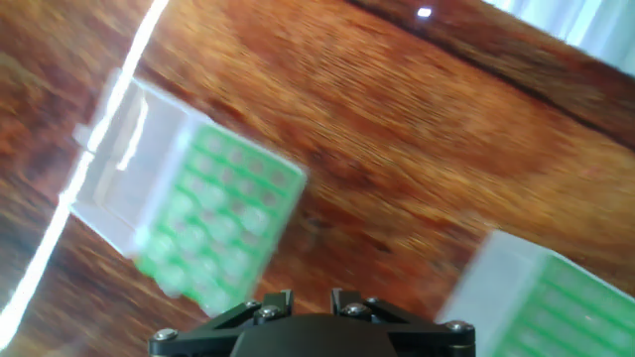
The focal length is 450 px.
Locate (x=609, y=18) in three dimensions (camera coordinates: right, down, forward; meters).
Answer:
(0.289, -0.156, 0.448)

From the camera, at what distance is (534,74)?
45.2 centimetres

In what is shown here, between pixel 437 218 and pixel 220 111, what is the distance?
0.251 metres

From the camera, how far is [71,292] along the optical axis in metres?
0.487

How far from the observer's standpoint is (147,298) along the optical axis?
0.482 meters

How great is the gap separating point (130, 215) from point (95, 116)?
112 millimetres

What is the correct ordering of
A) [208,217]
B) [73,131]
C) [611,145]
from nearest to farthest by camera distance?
[208,217]
[611,145]
[73,131]

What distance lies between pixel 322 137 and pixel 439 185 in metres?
0.129

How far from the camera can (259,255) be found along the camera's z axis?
0.338 metres

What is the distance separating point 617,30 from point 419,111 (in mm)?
212

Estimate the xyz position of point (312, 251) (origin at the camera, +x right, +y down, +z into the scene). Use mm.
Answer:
(-9, 81, 470)

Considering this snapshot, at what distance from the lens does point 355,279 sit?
46.8 centimetres

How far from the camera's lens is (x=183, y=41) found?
0.470m

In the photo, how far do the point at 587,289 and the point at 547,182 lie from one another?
0.505 ft

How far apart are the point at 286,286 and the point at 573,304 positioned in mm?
265

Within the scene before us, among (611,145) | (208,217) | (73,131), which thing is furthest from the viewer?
(73,131)

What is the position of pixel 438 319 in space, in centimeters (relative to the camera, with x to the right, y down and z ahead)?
(12.1, 15.0, 46.4)

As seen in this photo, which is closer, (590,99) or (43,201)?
(590,99)

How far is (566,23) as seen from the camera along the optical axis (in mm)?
450

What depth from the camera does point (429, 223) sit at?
0.462 meters

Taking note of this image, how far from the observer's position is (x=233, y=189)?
0.334 m

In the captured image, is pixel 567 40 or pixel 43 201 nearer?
pixel 567 40
